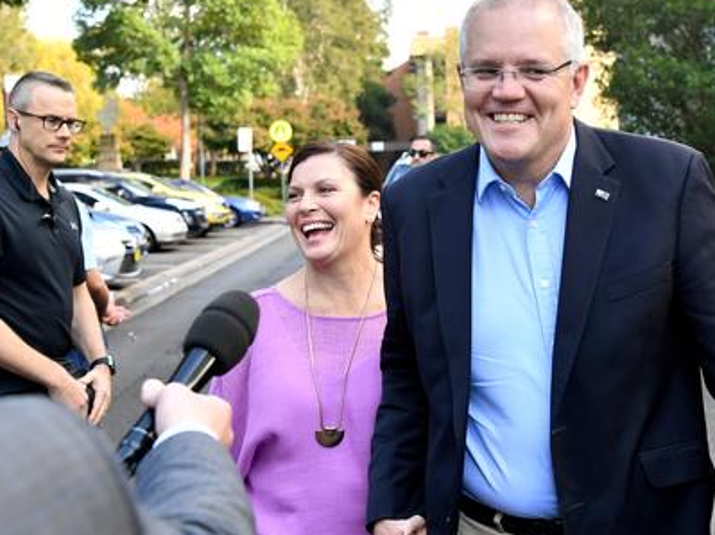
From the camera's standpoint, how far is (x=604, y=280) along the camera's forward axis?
234 centimetres

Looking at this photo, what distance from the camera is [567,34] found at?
2453 millimetres

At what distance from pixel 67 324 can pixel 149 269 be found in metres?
16.8

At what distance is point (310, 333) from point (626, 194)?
954mm

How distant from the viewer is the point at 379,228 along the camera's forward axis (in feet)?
11.5

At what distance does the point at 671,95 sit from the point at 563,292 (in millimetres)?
14540

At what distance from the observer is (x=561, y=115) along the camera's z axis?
2.48 meters

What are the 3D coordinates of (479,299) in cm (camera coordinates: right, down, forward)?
(27, 7, 247)

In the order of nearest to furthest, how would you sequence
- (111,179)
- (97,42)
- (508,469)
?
(508,469) → (111,179) → (97,42)

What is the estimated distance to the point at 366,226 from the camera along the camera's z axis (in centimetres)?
325

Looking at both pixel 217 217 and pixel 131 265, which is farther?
pixel 217 217

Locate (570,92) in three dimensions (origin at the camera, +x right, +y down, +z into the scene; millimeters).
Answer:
(482, -397, 2513)

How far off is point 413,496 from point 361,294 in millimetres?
733

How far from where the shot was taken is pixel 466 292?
246 cm

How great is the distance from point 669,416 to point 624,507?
0.22 meters

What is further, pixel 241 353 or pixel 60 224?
pixel 60 224

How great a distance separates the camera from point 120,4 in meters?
44.2

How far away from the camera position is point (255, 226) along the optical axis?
35.5 meters

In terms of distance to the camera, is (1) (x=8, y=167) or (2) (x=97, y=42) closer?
(1) (x=8, y=167)

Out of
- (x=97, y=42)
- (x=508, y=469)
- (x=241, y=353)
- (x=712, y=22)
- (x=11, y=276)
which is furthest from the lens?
(x=97, y=42)

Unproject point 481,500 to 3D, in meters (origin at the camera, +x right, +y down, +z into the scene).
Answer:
(0.28, 0.52, 2.48)

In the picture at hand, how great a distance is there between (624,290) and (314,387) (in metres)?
0.89

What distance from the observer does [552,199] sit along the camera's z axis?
2.50 meters
